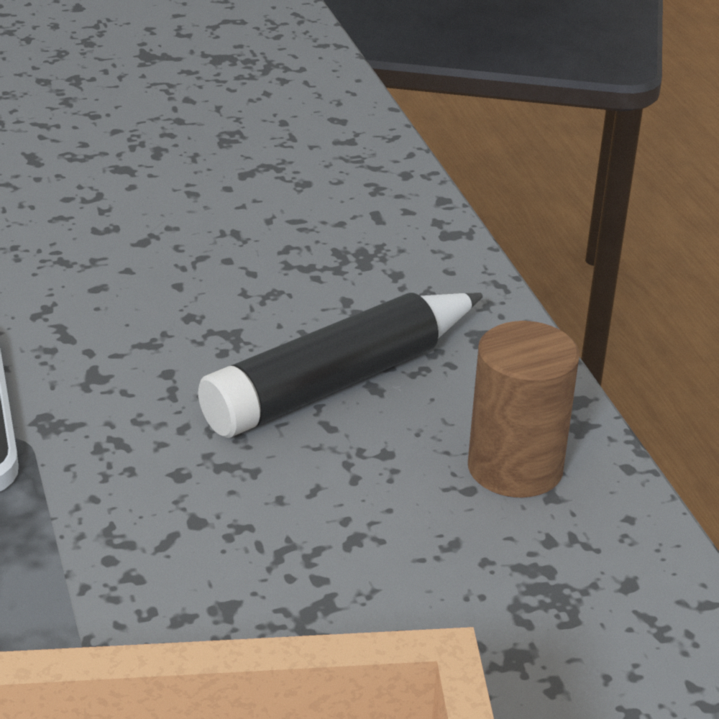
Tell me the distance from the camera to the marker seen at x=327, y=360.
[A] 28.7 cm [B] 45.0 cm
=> [B] 45.0 cm
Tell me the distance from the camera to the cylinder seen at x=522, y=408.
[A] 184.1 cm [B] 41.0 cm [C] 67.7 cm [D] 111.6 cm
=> [B] 41.0 cm
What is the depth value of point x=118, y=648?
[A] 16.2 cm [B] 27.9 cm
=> [B] 27.9 cm
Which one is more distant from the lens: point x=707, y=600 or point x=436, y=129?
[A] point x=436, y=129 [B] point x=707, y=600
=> [A] point x=436, y=129
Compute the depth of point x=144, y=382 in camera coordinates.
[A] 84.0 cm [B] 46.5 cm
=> [B] 46.5 cm
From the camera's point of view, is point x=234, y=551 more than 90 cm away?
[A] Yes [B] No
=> [B] No
